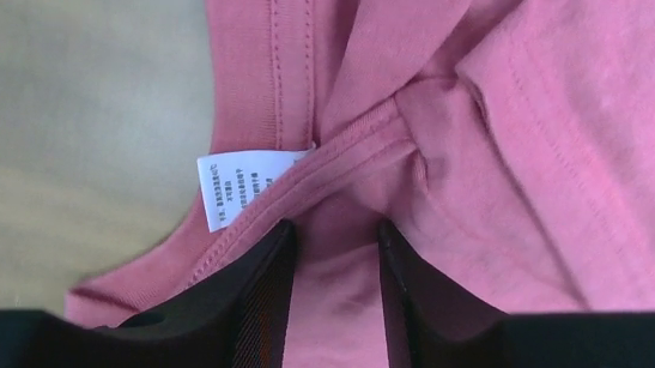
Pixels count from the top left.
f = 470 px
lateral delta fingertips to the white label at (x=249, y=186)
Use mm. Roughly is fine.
26 millimetres to the left.

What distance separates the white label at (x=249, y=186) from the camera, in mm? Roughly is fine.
147 millimetres.

